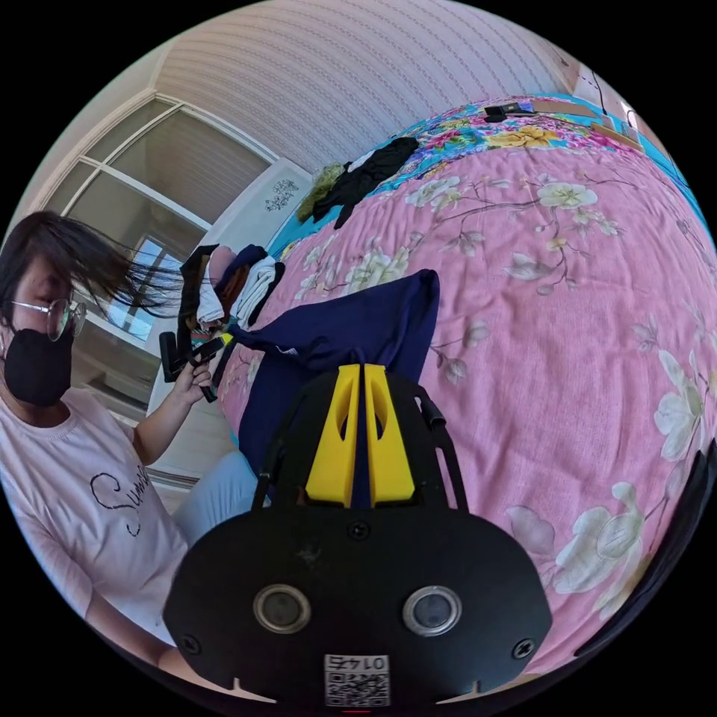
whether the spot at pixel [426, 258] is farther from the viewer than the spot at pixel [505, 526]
yes
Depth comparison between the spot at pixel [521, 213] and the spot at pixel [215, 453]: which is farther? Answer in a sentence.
The spot at pixel [215, 453] is the farther one.
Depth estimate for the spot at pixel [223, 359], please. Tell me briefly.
Roughly 92.4cm.
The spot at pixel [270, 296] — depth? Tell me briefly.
Close to 78.8cm.
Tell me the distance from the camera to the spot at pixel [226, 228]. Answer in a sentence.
The spot at pixel [226, 228] sits about 117.1cm away.
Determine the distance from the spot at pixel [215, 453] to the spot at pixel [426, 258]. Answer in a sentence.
I'd say 199.5cm.
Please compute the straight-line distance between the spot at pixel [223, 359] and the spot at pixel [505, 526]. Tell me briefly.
About 115.4cm apart.
